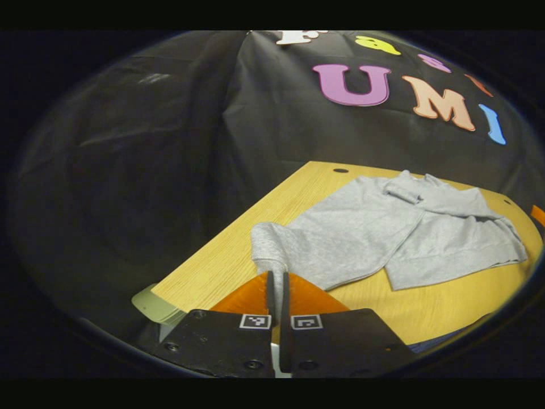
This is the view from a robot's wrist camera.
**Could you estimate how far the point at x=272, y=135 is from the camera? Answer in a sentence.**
In this image, the depth of the point at x=272, y=135 is roughly 0.716 m.

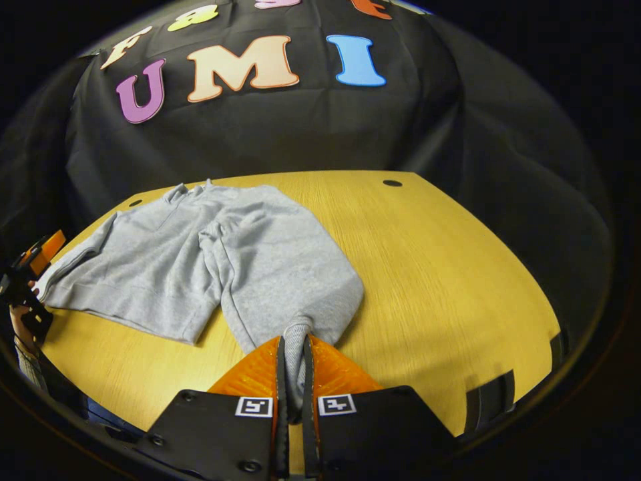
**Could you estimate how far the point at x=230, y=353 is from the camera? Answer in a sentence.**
In this image, the depth of the point at x=230, y=353 is roughly 0.161 m.

